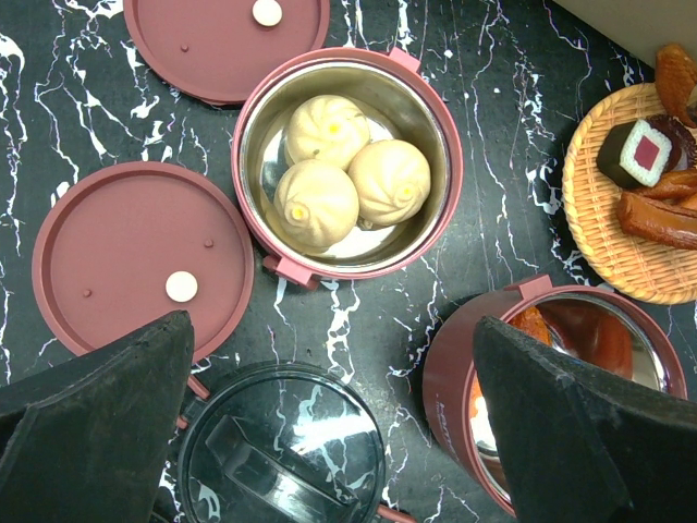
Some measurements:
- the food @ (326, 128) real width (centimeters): 6
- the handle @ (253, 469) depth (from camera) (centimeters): 29
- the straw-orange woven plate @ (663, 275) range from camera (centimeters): 38
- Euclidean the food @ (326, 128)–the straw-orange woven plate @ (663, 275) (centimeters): 30
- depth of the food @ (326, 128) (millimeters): 311
